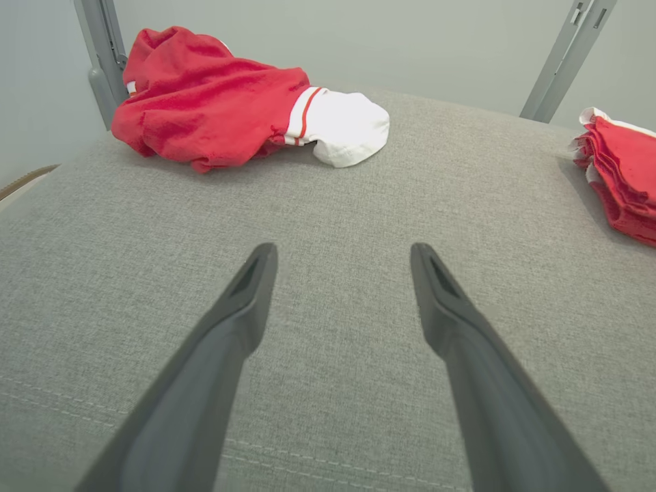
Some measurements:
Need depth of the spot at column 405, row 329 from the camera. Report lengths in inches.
8.1

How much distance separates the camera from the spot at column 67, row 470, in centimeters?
18.8

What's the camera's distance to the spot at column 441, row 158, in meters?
0.327

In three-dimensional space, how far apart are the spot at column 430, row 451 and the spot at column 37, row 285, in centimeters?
25.1

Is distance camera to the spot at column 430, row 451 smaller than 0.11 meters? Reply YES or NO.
NO

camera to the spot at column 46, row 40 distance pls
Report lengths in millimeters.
570

